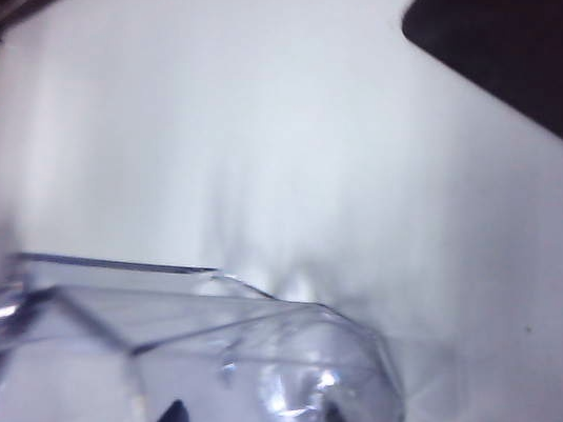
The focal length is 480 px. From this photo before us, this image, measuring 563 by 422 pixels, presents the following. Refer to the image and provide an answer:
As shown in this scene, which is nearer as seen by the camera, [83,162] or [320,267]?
[320,267]

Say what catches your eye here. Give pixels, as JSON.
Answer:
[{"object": "cup", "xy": [218, 359]}]

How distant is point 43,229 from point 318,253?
0.755 ft

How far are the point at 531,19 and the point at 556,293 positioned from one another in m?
0.082

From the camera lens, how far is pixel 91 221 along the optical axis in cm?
29.4

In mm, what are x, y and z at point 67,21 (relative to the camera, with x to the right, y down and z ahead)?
(-151, -134, 349)

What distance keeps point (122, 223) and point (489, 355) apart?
20.5 centimetres

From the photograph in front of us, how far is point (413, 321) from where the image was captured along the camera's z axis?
156mm

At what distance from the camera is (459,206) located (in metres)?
0.151

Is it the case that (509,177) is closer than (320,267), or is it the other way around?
(509,177)

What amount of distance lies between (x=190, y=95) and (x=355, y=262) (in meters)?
0.131

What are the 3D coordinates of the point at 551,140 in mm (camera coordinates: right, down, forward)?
(78, -20, 137)

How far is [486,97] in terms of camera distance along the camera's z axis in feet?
0.495

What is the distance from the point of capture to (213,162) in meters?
0.231

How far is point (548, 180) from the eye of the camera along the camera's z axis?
136 mm

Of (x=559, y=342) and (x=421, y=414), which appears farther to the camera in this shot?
(x=421, y=414)

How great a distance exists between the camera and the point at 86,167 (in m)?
0.306

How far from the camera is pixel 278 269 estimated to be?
0.643ft
